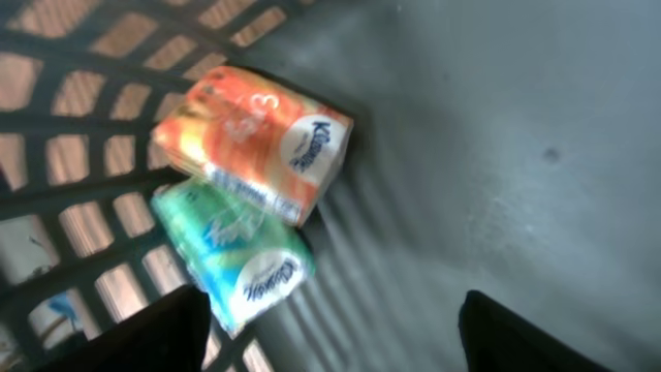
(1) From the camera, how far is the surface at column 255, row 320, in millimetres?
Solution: ~193 mm
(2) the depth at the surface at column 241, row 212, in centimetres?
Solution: ~16.5 cm
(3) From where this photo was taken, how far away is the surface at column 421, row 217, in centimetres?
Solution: ~17.6 cm
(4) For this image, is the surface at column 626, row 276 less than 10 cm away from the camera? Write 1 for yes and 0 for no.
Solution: 0
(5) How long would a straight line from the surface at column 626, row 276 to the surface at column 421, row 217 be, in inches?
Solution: ~3.8 in
